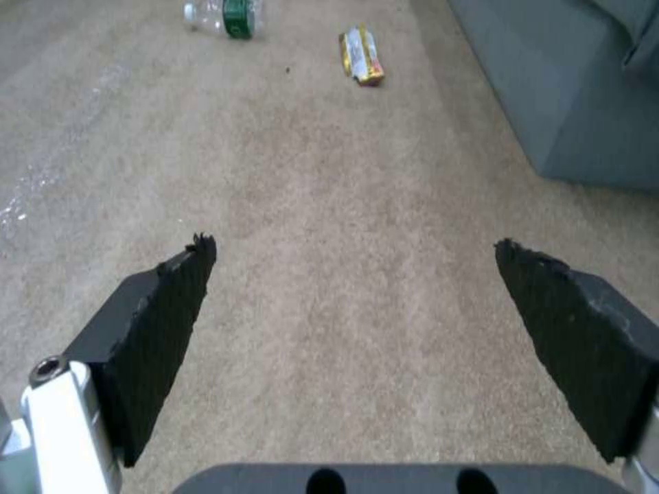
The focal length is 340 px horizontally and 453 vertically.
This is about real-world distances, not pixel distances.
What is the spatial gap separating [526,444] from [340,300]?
0.199m

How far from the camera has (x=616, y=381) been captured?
0.077 metres

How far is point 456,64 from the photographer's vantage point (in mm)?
761

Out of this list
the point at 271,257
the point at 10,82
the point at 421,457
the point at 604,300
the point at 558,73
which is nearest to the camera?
the point at 604,300

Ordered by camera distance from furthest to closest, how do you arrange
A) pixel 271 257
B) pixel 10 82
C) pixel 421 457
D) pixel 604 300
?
pixel 10 82, pixel 271 257, pixel 421 457, pixel 604 300

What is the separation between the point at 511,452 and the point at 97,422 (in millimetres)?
328

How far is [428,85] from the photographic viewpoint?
0.690 meters

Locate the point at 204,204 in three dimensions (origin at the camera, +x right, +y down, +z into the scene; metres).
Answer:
(-0.166, -0.044, 0.438)

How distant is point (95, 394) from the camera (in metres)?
0.064

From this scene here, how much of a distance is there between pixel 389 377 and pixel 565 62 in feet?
1.430

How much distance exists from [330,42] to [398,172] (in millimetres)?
398

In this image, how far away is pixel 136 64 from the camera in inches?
25.54

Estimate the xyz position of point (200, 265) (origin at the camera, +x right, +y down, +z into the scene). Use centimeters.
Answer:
(-4.0, 0.4, 10.2)

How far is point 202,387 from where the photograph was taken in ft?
0.990

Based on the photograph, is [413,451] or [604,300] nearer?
[604,300]

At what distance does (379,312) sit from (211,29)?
0.667 metres

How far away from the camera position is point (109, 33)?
722 mm

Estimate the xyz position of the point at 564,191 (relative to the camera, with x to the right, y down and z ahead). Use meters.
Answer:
(0.363, -0.066, 0.515)

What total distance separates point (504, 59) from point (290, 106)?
1.400ft

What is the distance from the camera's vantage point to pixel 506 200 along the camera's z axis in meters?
0.493

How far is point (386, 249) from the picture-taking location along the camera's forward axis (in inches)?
16.39

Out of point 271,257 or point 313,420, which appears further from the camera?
point 271,257

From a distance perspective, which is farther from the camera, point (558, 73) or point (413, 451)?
point (558, 73)
